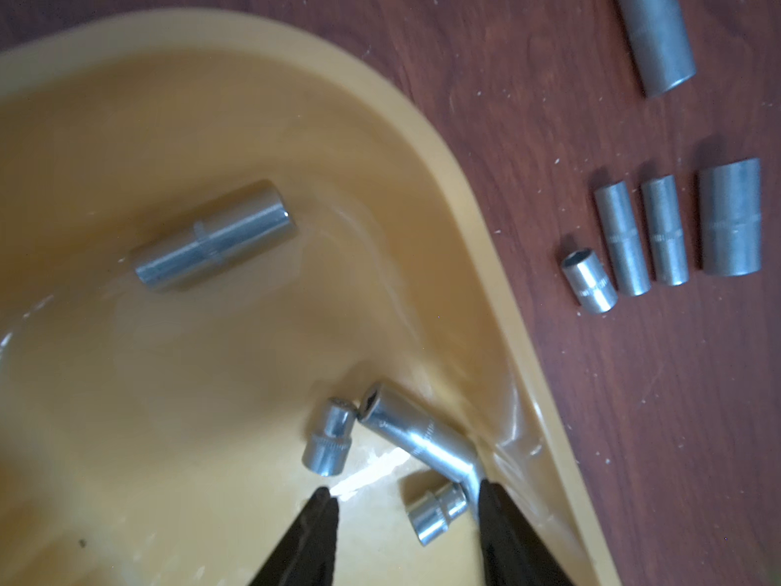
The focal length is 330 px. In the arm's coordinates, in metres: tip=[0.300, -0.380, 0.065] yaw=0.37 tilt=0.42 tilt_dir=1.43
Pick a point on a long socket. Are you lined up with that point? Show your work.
Long socket: pixel (417, 437)
Going straight down, the gripper lands at: (394, 429)
Offset right in the image ≈ 0.009 m
Offset up in the image ≈ -0.004 m
Image right, in the arm's axes = (cos(yaw), sin(yaw)) = (cos(0.37), sin(0.37)) = (0.932, 0.362)
Image up, in the arm's axes = (-sin(yaw), cos(yaw)) = (-0.362, 0.932)
Move = offset right * image right + offset up * image up = 0.009 * (0.932, 0.362) + (-0.004) * (-0.362, 0.932) = (0.010, 0.000) m
Target = tip + move = (0.300, -0.380) + (0.010, 0.000) = (0.310, -0.380) m
Distance to move = sqrt(0.010^2 + 0.000^2) = 0.010 m
Lined up (within 0.02 m)? 0.010 < 0.02, so yes
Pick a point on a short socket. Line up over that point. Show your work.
Short socket: pixel (437, 511)
Going straight down, the gripper lands at: (394, 429)
Offset right in the image ≈ 0.018 m
Offset up in the image ≈ -0.035 m
Image right, in the arm's axes = (cos(yaw), sin(yaw)) = (cos(0.37), sin(0.37)) = (0.932, 0.362)
Image up, in the arm's axes = (-sin(yaw), cos(yaw)) = (-0.362, 0.932)
Move = offset right * image right + offset up * image up = 0.018 * (0.932, 0.362) + (-0.035) * (-0.362, 0.932) = (0.029, -0.026) m
Target = tip + move = (0.300, -0.380) + (0.029, -0.026) = (0.329, -0.406) m
Distance to move = sqrt(0.029^2 + (-0.026)^2) = 0.039 m
Already lined up (within 0.02 m)? 0.039 >= 0.02, so no
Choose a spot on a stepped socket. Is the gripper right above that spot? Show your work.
Stepped socket: pixel (214, 236)
Going straight down, the gripper lands at: (394, 429)
Offset right in the image ≈ -0.059 m
Offset up in the image ≈ 0.069 m
Image right, in the arm's axes = (cos(yaw), sin(yaw)) = (cos(0.37), sin(0.37)) = (0.932, 0.362)
Image up, in the arm's axes = (-sin(yaw), cos(yaw)) = (-0.362, 0.932)
Move = offset right * image right + offset up * image up = -0.059 * (0.932, 0.362) + 0.069 * (-0.362, 0.932) = (-0.080, 0.043) m
Target = tip + move = (0.300, -0.380) + (-0.080, 0.043) = (0.220, -0.337) m
Distance to move = sqrt((-0.080)^2 + 0.043^2) = 0.091 m
Lined up (within 0.02 m)? 0.091 >= 0.02, so no
